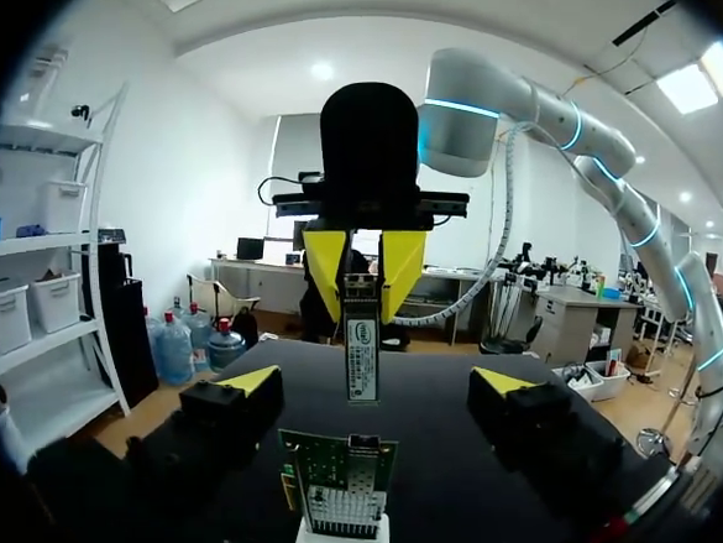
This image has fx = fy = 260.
**Which is closer to the camera if you compare the point at (466, 153) and the point at (157, 261)?**
point at (466, 153)

**I need the actual distance from the point at (157, 261) to the optical module at (362, 350), not the on-screen one. I need it in centimetres. Leave out the unit.**
230.6

**The optical module at (362, 350) — depth? I need it in centimetres. Leave out the unit.**
9.9

**Estimate how far from the lens the point at (249, 475) is. I need it in centimetres. Leave out the unit.**
19.7

**Please give distance of the point at (398, 454) from the point at (414, 423). I need it in centimetres. Leave out the unit.**
7.2

